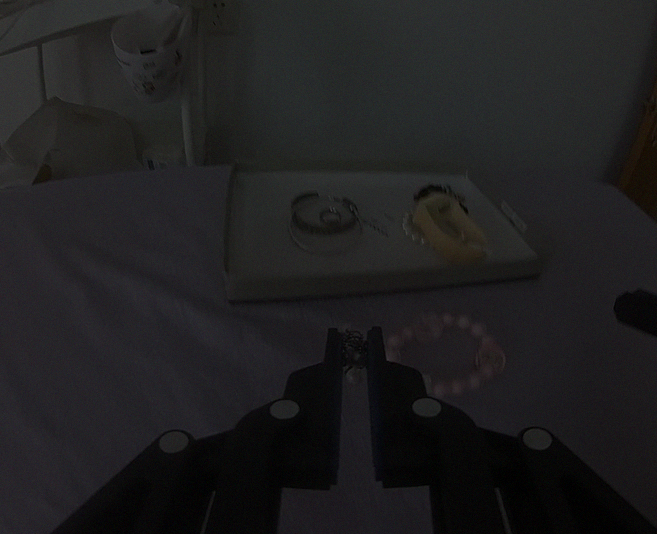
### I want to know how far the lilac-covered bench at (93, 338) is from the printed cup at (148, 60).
29.6cm.

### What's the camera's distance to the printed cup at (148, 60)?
31.5cm.

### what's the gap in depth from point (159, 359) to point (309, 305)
5.2cm.

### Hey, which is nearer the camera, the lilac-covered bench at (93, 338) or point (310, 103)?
The lilac-covered bench at (93, 338).

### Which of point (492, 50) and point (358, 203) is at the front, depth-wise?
Point (358, 203).

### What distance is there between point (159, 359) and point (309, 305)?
11.8cm.

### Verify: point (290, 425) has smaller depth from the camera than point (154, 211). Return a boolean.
True

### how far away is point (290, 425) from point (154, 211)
33.7cm.

